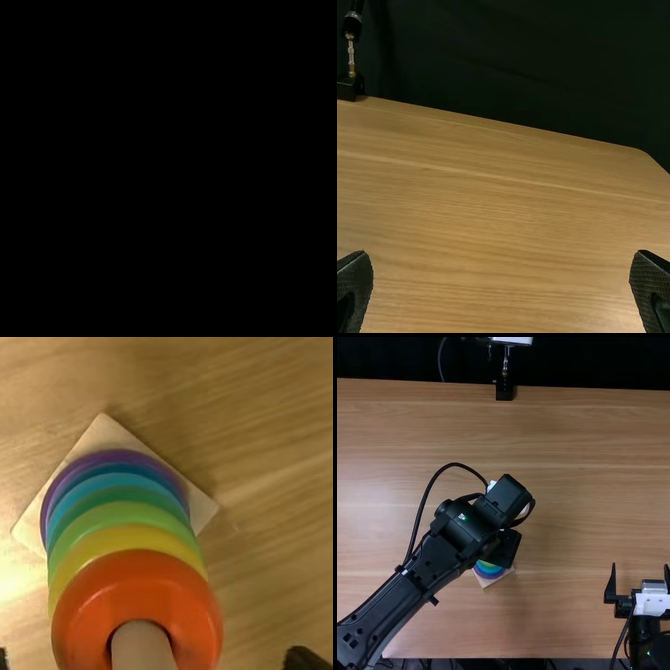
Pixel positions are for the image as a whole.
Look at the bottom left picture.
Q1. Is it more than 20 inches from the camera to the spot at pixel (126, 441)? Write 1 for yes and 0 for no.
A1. 0

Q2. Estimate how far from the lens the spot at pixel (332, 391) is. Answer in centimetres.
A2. About 26.6 centimetres from the camera.

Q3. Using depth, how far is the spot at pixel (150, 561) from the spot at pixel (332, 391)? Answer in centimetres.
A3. Roughly 19.4 centimetres in a straight line.

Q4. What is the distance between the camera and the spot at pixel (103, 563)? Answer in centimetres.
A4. The depth is 12.2 centimetres.

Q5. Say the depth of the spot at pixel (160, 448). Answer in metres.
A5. It's about 0.256 metres away.

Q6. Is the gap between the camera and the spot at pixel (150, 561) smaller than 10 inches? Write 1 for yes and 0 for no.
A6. 1

